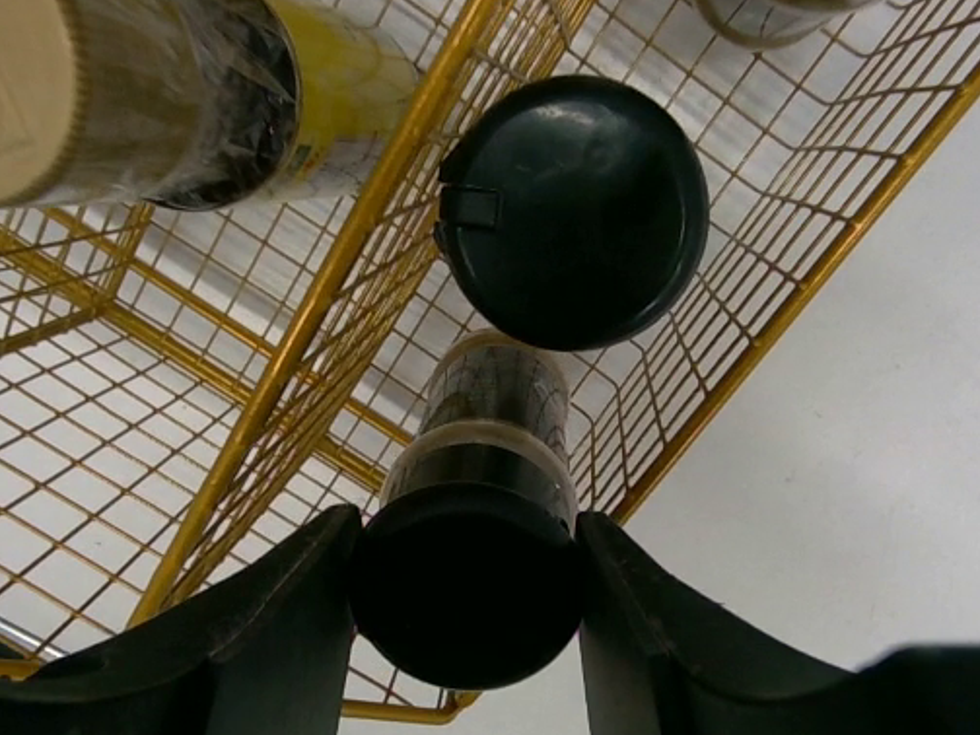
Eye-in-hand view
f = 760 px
<question>Would the gripper still be short of the small dark jar at (473, 426) after advancing 1.4 in in the direction it points?</question>
<answer>no</answer>
<question>Hey, is the yellow-filled bottle at (98, 76) within 2 in of your fingertips right now?</question>
<answer>no</answer>
